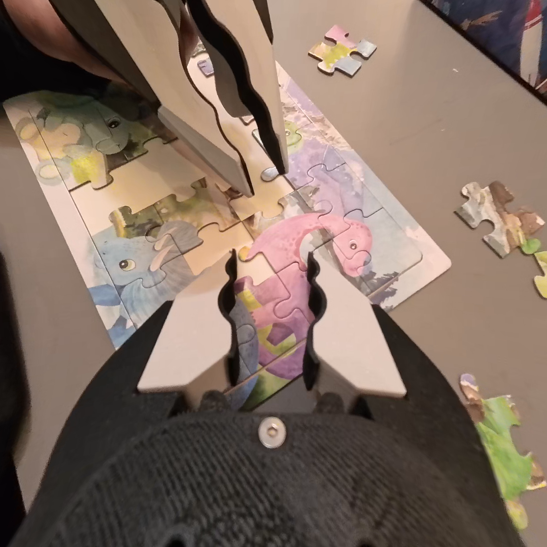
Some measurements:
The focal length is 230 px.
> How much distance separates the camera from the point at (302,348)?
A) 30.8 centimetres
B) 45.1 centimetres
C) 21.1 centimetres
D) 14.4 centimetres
D
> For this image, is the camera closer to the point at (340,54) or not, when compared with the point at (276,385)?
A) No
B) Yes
A
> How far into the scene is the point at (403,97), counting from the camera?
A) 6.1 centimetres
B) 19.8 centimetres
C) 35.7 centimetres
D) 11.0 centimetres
B
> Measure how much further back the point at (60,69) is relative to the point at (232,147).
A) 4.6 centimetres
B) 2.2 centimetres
A
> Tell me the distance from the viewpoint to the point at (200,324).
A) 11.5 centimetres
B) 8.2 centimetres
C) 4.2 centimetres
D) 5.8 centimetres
B
